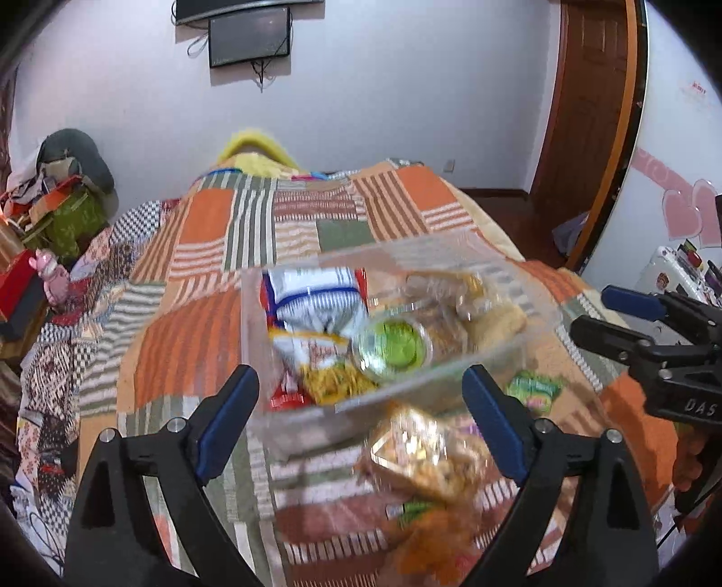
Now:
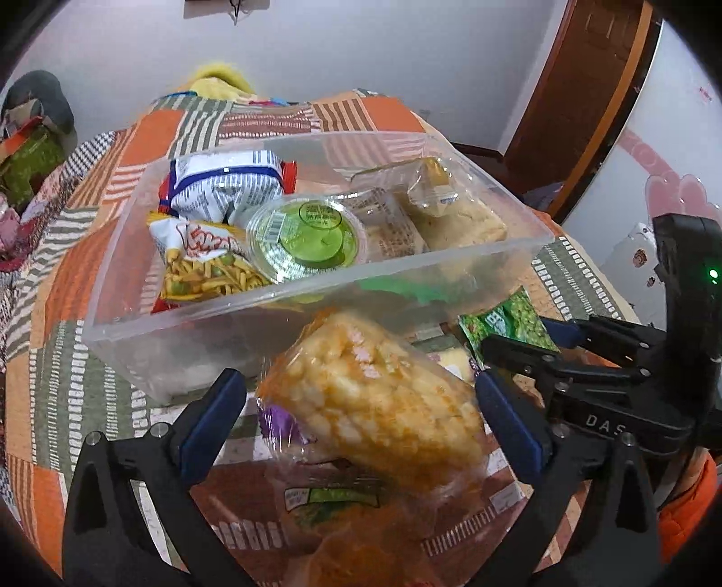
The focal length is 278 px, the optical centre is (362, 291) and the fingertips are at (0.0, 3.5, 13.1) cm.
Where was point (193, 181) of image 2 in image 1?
[295, 298]
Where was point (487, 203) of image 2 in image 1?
[512, 299]
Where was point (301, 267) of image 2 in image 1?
[392, 370]
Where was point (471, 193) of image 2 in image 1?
[500, 298]
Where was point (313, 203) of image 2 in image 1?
[392, 321]
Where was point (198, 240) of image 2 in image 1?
[316, 352]
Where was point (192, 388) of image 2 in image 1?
[307, 450]
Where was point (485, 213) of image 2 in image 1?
[511, 307]
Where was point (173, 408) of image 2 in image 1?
[291, 464]
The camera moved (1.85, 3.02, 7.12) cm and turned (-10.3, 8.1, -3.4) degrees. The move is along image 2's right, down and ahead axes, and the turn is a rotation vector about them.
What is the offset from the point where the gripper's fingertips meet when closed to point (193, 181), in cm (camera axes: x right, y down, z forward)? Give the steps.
Same point in image 1: (295, 298)
Lens distortion: too large to triangulate
Depth ~ 13.6 cm
Right of the camera ~ -10.2 cm
Down from the camera ~ -6.7 cm
Offset = (right, down, depth) - fingertips = (-10.2, -6.7, 13.6) - (0.0, 3.5, 13.1) = (-10.2, -10.2, 0.5) cm
Between the fingers? no
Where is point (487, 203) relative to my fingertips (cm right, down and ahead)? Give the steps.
Same point in image 1: (512, 299)
Lens distortion: too large to triangulate
Depth ~ 19.0 cm
Right of the camera ~ 9.6 cm
Down from the camera ~ -6.8 cm
Offset = (right, down, depth) - fingertips = (9.6, -6.8, 19.0) - (0.0, 3.5, 13.1) = (9.6, -10.3, 5.9) cm
Between the fingers? no
